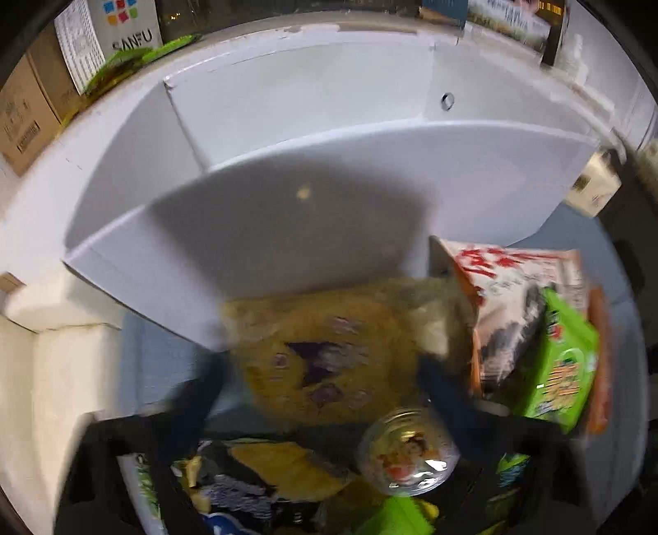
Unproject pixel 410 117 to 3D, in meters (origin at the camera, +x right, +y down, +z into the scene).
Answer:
(0.098, -0.193, 0.233)

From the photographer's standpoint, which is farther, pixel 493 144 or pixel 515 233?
pixel 515 233

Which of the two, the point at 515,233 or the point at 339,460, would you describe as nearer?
the point at 339,460

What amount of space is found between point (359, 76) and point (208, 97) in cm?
14.6

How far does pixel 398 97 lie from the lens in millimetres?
211

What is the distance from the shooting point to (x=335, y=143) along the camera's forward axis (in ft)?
0.16

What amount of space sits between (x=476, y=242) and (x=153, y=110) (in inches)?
10.90

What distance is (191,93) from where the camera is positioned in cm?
15.2

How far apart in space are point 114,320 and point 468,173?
25.4 cm

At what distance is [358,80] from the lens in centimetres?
18.9

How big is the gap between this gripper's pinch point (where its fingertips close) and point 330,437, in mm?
48

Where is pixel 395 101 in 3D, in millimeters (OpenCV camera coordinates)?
(77, -201, 215)

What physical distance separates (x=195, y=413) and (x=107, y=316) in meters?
0.17

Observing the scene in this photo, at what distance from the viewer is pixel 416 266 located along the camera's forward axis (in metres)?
0.13

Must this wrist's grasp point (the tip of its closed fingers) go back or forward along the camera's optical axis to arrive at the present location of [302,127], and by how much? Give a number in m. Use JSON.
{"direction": "forward", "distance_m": 0.094}

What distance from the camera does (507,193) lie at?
0.284ft

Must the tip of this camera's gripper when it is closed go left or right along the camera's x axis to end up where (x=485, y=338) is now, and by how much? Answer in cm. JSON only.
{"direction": "right", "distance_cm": 6.6}

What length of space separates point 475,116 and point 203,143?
25.2cm

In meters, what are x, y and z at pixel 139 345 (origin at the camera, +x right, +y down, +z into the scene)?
(-0.140, 0.045, 0.150)

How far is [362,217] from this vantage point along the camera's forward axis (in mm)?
76

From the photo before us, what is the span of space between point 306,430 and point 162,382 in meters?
0.10

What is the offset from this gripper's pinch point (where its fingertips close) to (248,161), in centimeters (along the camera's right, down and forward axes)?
(-1.6, -6.1, -8.4)

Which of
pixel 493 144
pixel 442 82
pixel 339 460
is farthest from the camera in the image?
pixel 442 82

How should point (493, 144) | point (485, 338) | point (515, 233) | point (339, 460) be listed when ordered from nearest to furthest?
1. point (493, 144)
2. point (485, 338)
3. point (339, 460)
4. point (515, 233)

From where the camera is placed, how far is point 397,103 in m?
0.22

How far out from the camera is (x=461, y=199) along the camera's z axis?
0.270 ft

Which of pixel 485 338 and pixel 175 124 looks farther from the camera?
pixel 175 124
